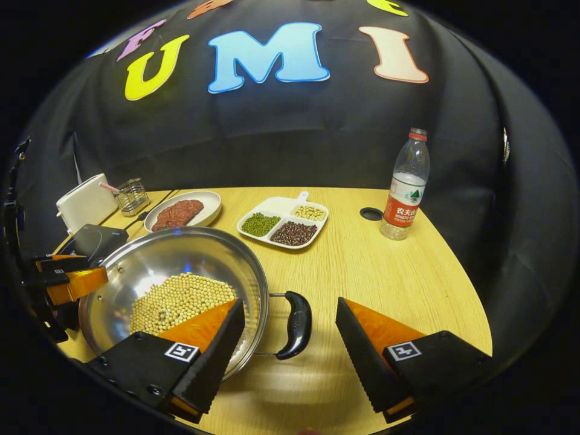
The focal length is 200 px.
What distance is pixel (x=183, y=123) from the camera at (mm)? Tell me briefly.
Close to 492 mm.
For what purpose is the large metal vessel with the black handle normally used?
Cooking food
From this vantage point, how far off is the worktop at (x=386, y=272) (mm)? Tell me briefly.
Its depth is about 264 mm.
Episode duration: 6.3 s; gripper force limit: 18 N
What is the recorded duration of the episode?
The recorded duration of the episode is 6.3 s.
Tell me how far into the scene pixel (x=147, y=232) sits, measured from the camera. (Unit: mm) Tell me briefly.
Roughly 383 mm from the viewpoint.
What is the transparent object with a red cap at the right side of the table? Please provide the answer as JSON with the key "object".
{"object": "plastic bottle"}
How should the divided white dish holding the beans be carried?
Keep it level to avoid spilling.
